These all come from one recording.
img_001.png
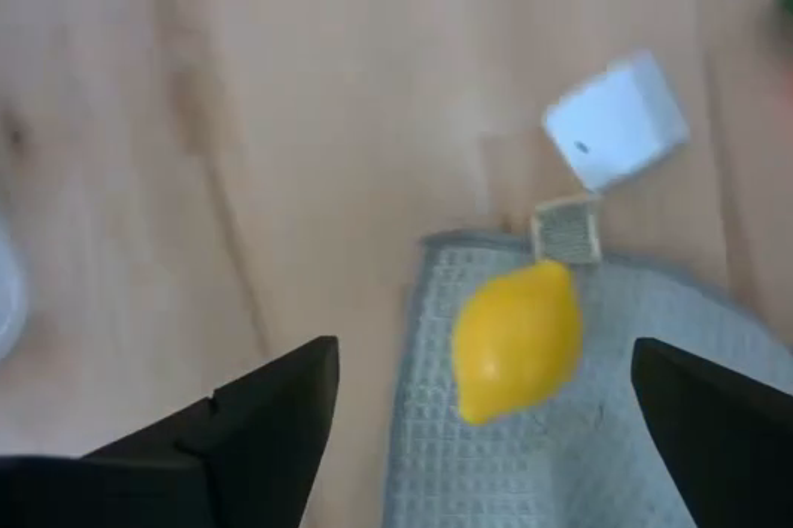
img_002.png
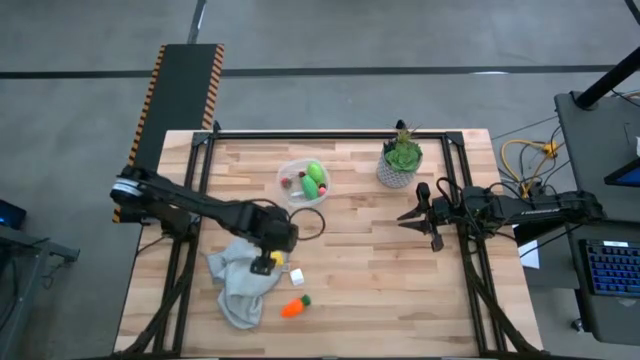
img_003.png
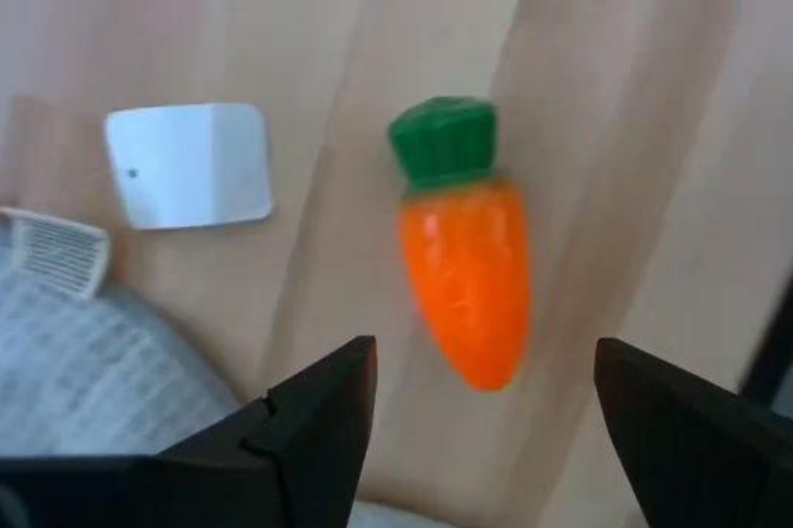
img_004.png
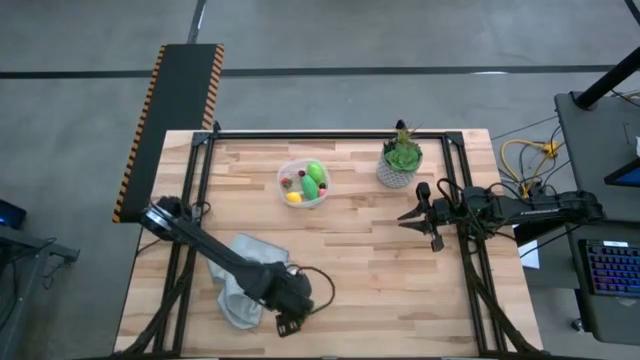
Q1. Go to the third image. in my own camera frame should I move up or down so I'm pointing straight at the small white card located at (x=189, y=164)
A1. up

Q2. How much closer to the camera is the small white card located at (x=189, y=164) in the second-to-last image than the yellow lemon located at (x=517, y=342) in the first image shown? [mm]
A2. 32

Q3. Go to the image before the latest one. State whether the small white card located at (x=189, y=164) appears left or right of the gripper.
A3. left

